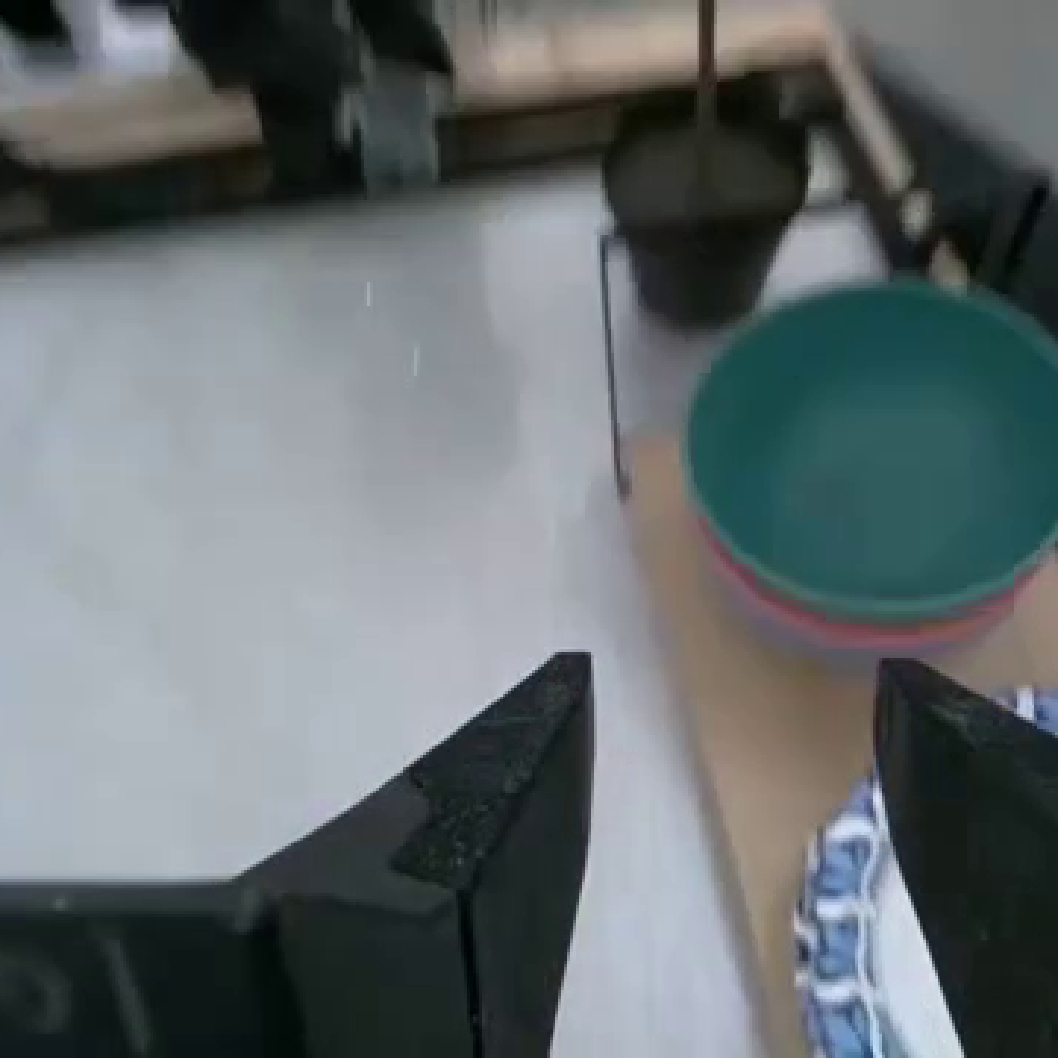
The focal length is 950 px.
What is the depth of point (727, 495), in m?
0.420
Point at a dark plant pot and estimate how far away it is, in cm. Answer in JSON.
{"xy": [700, 236], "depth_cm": 56.2}
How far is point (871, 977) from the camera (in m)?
0.333
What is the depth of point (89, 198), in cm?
70.6
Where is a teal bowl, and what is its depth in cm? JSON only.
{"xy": [889, 407], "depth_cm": 43.4}
